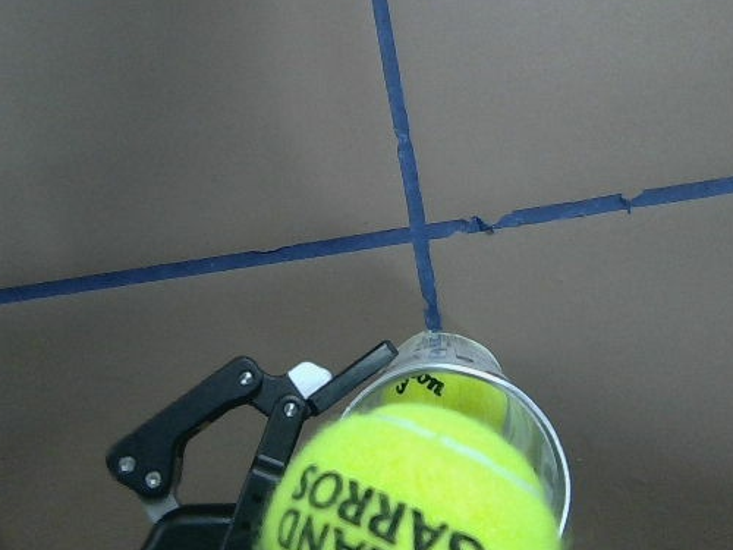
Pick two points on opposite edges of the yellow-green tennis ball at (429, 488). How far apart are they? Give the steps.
Actual size ~ 6.1 cm
Opposite edges: (276, 488), (540, 488)
Apparent size = 540 - 276 = 264 px
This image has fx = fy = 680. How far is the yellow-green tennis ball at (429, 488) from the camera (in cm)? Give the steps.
Distance from the camera = focal length * actual size / apparent size = 680 * 6.1 / 264 = 15.7 cm
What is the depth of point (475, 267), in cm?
41.9
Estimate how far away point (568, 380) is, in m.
0.407
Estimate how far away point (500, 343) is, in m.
0.413
